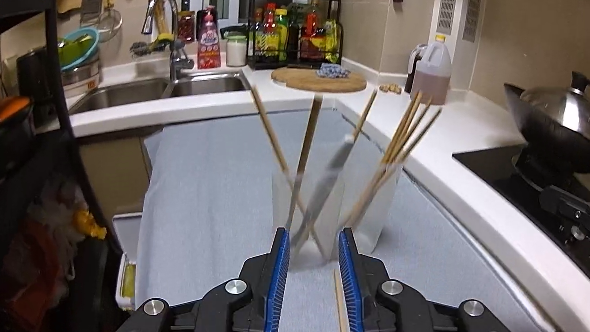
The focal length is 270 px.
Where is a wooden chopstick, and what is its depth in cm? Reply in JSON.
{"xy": [266, 120], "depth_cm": 26.5}
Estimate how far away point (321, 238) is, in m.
0.33
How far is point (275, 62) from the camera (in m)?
1.09
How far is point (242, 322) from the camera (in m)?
0.07
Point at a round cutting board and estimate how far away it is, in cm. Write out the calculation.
Location: (306, 80)
Edge pixels: (272, 77), (366, 84)
Size in the image = sqrt((366 - 272)^2 + (84 - 77)^2) = 94 px
Real size: about 33.5 cm
Depth = focal length * real size / size in the image = 270 * 33.5 / 94 = 96.2 cm
